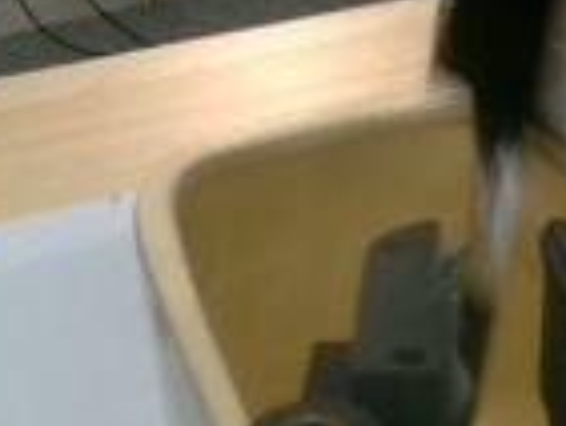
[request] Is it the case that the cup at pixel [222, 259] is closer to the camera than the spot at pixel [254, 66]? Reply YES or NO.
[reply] YES.
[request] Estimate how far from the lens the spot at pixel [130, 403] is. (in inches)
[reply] 9.5 in.
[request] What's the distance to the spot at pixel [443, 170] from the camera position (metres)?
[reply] 0.169 m.
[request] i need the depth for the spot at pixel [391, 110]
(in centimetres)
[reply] 15.9 cm.
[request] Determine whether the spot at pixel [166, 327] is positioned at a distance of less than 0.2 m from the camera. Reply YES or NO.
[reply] YES.
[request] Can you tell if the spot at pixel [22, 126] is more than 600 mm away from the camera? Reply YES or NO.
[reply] NO.
